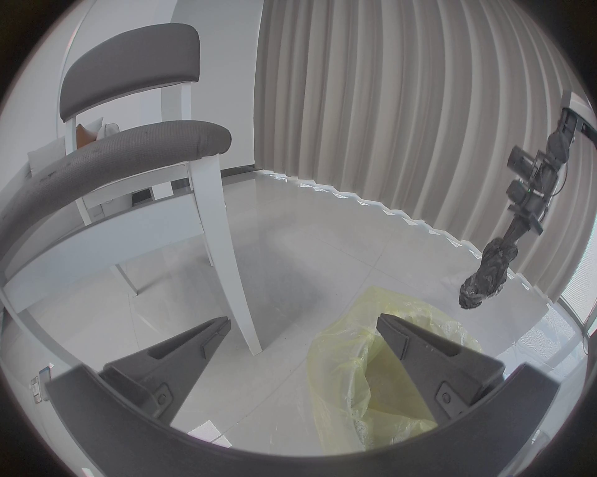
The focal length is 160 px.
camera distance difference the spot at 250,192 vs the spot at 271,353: 38.1 inches
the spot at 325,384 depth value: 5.8 inches
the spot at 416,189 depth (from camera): 38.1 inches
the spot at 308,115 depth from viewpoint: 49.0 inches
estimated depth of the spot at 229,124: 57.8 inches
